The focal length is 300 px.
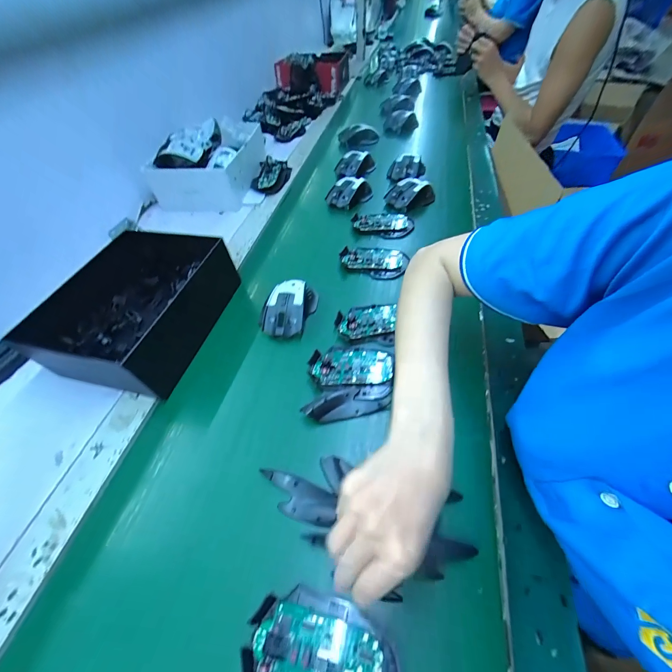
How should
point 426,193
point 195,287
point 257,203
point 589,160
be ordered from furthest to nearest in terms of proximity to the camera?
point 589,160 → point 257,203 → point 426,193 → point 195,287

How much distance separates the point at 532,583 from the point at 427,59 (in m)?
1.53

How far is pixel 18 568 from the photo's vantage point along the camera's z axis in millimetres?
284

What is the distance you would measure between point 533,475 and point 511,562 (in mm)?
81

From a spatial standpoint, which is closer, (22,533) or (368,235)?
(22,533)

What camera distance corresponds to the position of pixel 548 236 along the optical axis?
0.23 metres

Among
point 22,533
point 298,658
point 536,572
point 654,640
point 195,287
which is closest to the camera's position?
point 654,640

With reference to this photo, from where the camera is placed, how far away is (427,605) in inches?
11.44

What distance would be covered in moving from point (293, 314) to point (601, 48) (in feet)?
3.73

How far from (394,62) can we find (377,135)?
26.88 inches

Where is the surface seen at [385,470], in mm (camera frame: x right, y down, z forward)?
(35, 95, 212)

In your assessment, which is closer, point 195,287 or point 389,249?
point 195,287

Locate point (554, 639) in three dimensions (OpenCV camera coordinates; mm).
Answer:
(168, 234, 232)

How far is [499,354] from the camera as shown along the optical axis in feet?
1.28

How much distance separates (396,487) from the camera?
204 mm

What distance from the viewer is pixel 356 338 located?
0.41 meters

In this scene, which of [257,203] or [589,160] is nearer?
[257,203]

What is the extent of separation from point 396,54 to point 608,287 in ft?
4.97

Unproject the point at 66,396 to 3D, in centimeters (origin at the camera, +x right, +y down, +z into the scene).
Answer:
(-36.0, 8.1, 39.9)

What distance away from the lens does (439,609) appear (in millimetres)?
289

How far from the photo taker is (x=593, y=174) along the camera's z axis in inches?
52.69

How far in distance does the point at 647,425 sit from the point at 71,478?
1.686ft

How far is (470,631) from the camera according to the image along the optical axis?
27.7 centimetres
